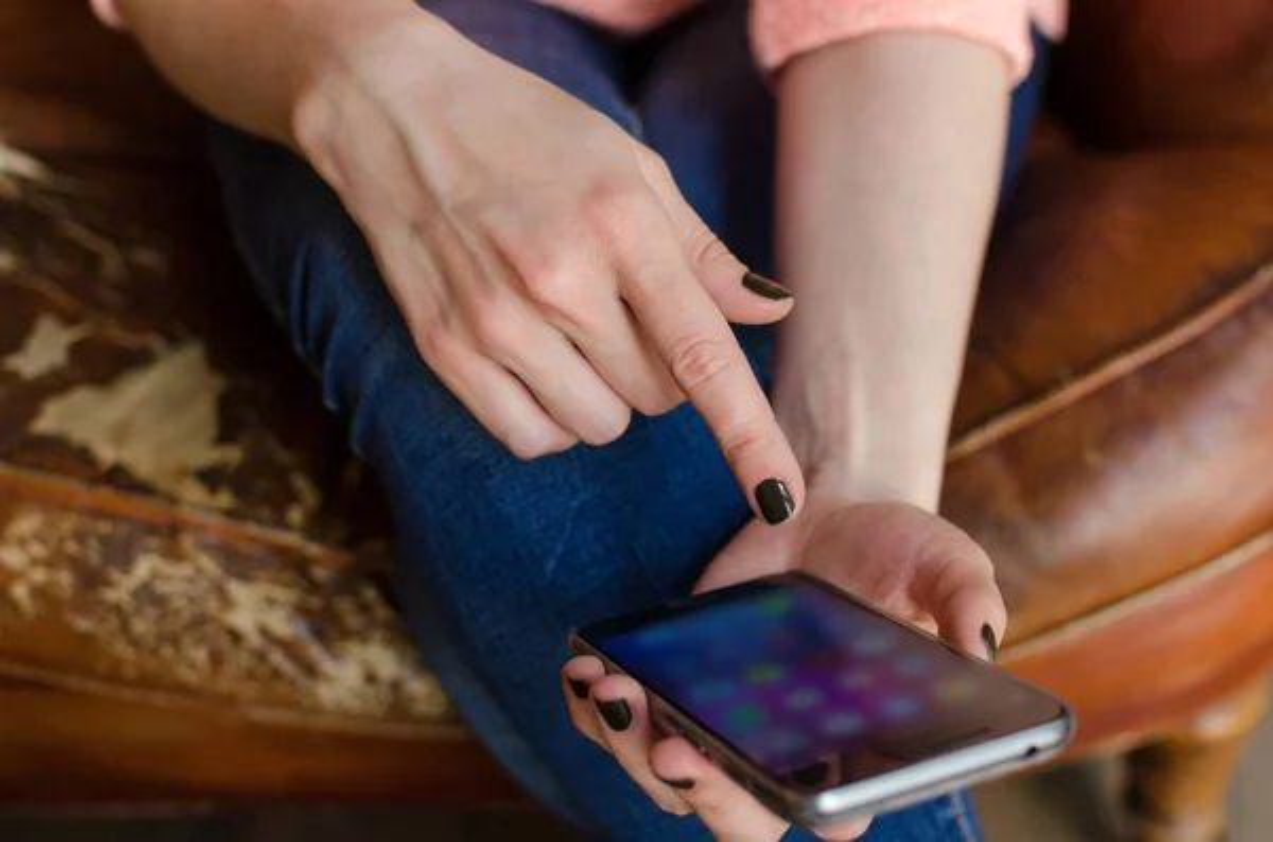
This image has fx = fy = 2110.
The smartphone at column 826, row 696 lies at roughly 560 mm from the camera.
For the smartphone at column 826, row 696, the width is 62 mm.
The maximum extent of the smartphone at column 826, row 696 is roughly 133 mm.
